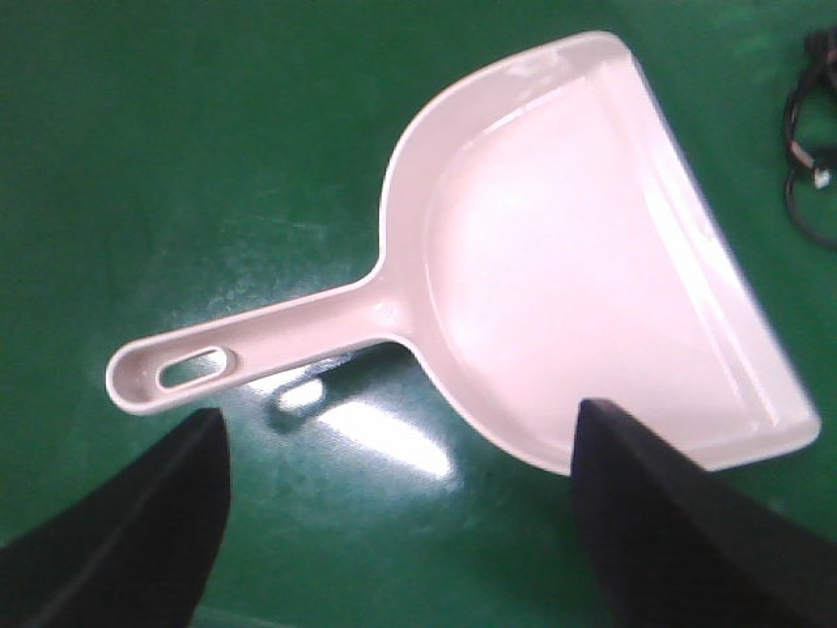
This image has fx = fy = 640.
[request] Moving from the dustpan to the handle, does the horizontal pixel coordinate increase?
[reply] no
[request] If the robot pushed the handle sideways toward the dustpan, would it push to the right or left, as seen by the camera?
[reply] right
